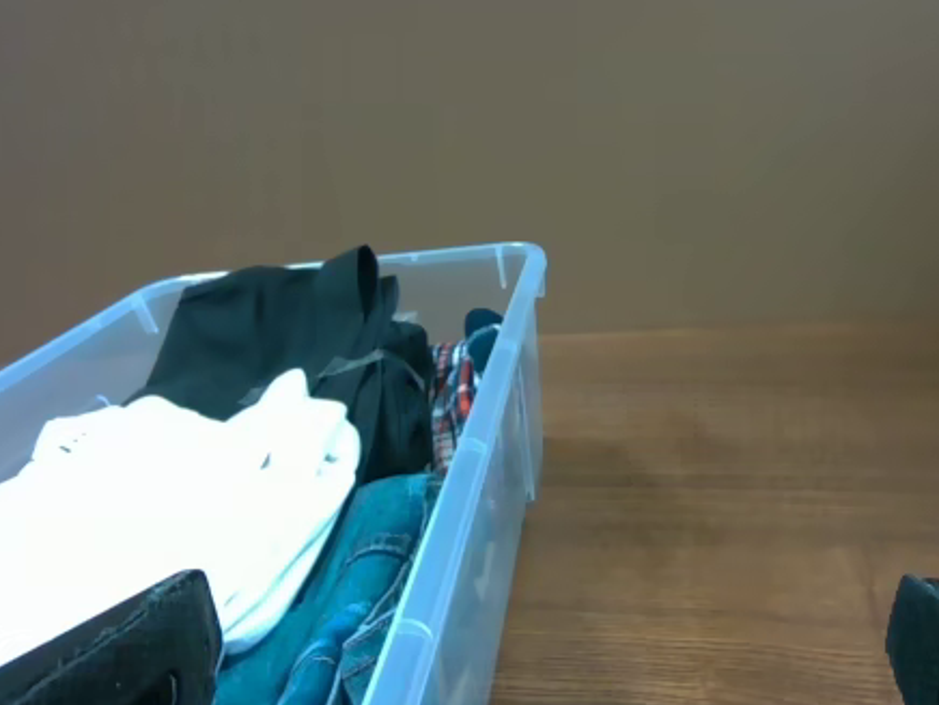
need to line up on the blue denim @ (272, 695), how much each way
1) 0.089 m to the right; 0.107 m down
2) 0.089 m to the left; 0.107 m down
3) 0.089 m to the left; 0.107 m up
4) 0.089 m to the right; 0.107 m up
2) 0.089 m to the left; 0.107 m down
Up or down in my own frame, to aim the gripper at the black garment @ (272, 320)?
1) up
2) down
2) down
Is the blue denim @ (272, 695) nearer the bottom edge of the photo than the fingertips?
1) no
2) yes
2) yes
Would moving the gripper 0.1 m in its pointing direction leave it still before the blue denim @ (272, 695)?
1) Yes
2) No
2) No
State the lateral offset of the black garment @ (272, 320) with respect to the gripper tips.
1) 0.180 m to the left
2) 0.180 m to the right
1) 0.180 m to the left
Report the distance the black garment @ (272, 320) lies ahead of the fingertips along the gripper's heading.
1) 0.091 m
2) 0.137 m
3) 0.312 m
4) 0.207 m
3) 0.312 m
